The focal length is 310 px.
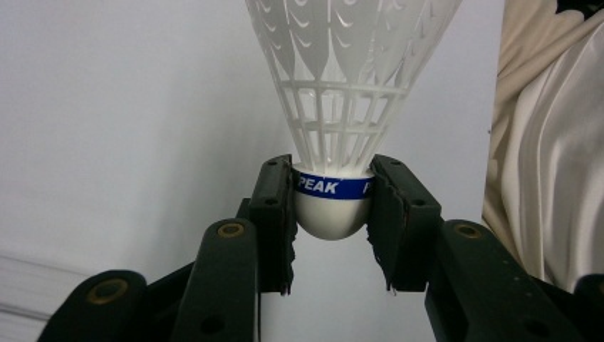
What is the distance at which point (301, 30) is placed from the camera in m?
0.071

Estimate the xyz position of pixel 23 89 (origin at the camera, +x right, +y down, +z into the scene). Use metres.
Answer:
(-0.217, -0.064, 0.239)

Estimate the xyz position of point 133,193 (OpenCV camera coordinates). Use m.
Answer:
(-0.124, 0.016, 0.227)

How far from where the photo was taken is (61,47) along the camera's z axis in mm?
244

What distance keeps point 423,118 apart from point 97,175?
0.816ft

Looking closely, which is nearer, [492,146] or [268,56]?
[268,56]

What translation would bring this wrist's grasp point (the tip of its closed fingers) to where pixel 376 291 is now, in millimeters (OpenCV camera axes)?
(43, 77, 103)

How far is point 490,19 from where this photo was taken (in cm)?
24.7

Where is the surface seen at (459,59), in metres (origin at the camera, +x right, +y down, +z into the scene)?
(0.124, -0.089, 0.242)

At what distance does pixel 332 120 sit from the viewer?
82 millimetres

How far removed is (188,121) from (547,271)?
0.311 meters

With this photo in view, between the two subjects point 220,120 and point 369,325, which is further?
point 220,120

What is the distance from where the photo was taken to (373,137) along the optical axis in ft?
0.283

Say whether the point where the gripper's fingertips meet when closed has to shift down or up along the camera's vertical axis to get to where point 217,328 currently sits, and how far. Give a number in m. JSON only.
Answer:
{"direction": "down", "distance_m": 0.018}

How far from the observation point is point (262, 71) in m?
0.241

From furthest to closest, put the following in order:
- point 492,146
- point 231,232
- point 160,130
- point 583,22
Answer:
1. point 583,22
2. point 492,146
3. point 160,130
4. point 231,232

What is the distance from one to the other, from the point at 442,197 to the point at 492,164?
9.1cm

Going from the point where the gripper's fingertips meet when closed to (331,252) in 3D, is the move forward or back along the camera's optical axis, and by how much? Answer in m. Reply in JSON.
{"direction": "forward", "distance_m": 0.107}

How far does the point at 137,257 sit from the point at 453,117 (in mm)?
255

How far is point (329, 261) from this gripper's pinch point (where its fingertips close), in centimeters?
12.1

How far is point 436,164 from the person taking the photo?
0.230 m

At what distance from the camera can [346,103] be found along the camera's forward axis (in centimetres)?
7.8

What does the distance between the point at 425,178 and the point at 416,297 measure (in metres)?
0.084

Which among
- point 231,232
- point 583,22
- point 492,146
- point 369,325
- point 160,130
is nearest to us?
point 231,232

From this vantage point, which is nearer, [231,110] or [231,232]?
[231,232]

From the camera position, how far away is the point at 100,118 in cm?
23.5
